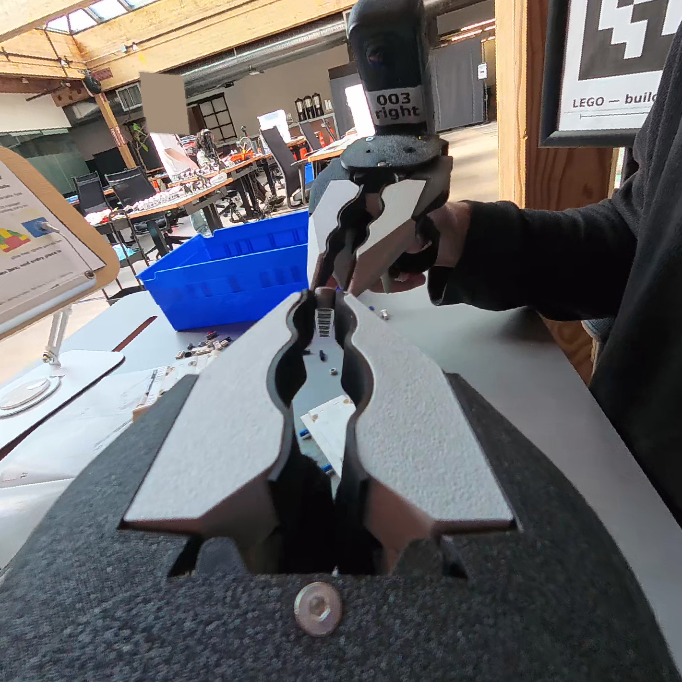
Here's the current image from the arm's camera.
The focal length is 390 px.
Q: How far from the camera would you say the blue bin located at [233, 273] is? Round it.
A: about 53 cm
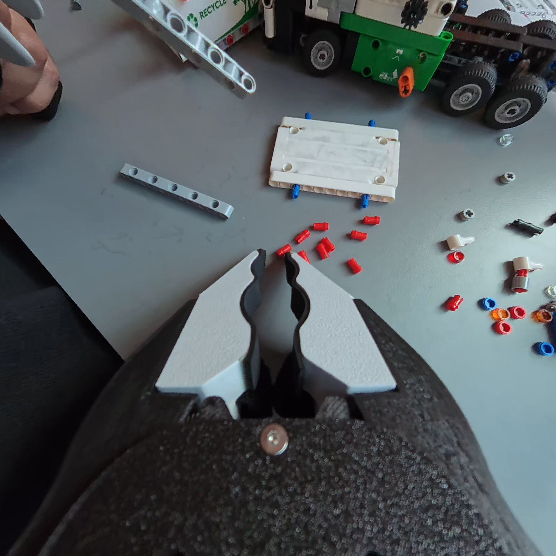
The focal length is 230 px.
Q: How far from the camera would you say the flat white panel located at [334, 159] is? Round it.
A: about 17 cm
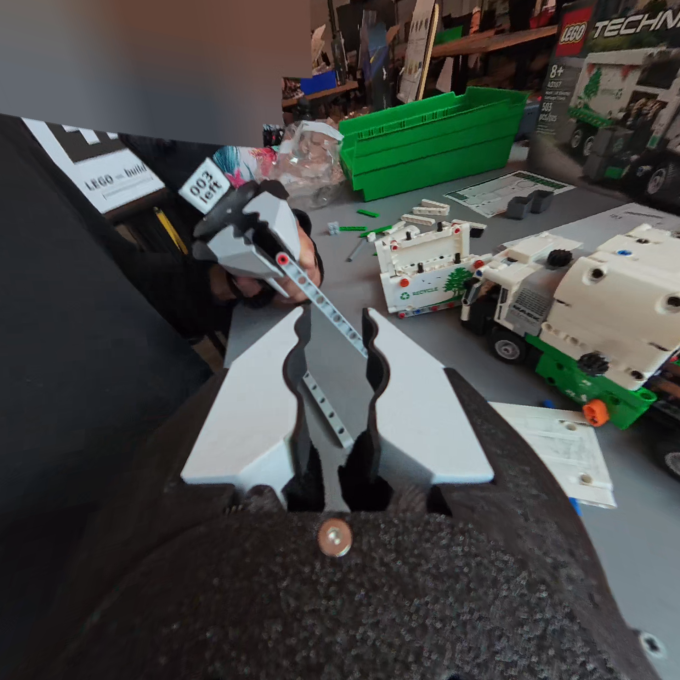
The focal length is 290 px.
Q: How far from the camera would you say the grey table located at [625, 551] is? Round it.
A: about 14 cm
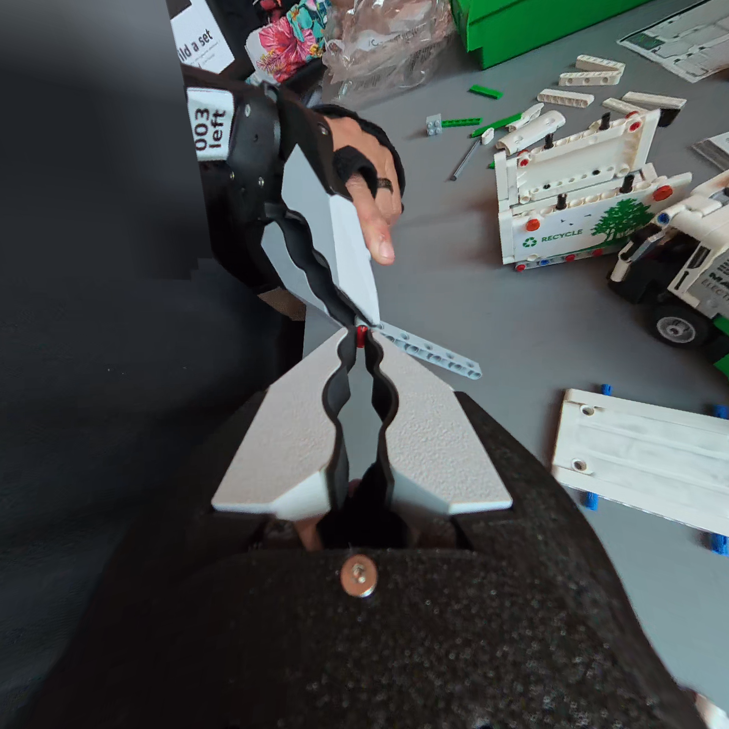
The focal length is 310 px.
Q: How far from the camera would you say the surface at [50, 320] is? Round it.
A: about 15 cm
